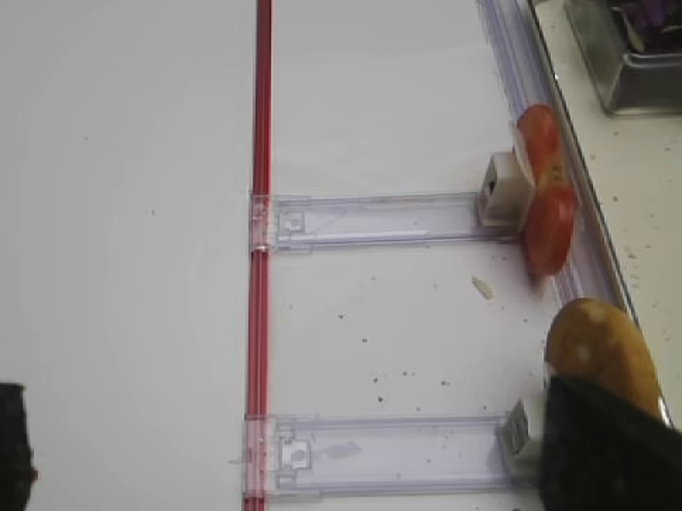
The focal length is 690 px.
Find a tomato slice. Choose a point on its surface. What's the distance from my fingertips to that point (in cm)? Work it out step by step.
Where the fingertips would meet: at (286, 428), depth ~ 12.1 cm
Tomato slice: at (548, 226), depth ~ 34.4 cm
Forward = object depth - fingertip depth = 34.4 - 12.1 = 22.3 cm
Right of the fingertips ~ 13.1 cm
Down from the fingertips ~ -4.9 cm
Total distance = sqrt(forward**2 + right**2 + down**2) = sqrt(22.3**2 + 13.1**2 + (-4.9)**2) = 26.3 cm
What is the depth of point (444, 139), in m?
0.440
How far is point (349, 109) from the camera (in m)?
0.461
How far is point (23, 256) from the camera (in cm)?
41.2
